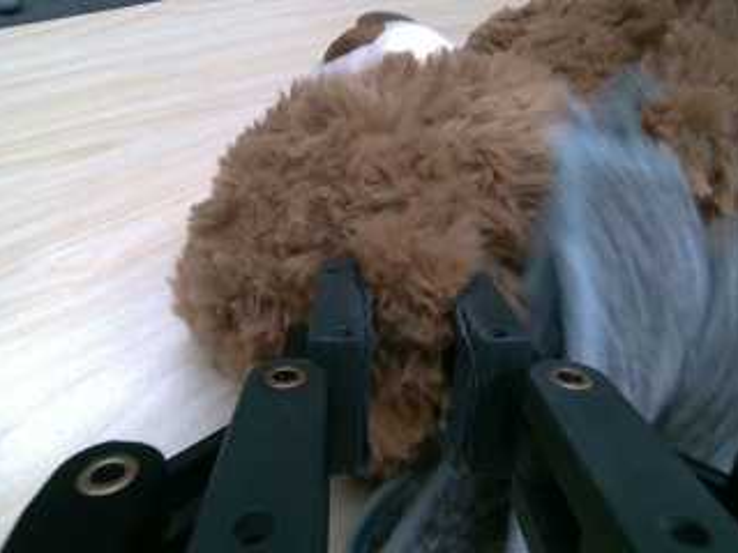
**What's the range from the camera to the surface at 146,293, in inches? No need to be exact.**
8 in

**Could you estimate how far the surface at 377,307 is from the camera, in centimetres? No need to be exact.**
10 cm

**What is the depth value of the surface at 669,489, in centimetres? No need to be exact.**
5 cm

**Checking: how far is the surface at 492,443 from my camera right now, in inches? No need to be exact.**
3 in

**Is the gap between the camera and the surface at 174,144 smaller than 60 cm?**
Yes

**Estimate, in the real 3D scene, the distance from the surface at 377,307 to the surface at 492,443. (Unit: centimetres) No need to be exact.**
3 cm

